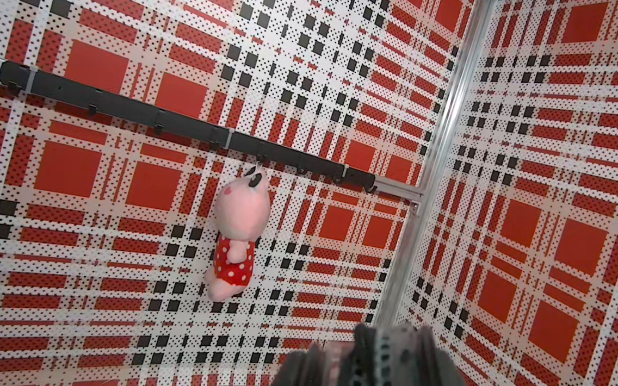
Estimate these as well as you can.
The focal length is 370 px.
Measured in 3D, the distance from the spot at (137, 170) to the spot at (578, 50) is thirty-two inches.
The estimated distance from the spot at (10, 379) to the spot at (121, 201) is twelve inches.
The spot at (137, 170) sits twenty-five inches from the camera.
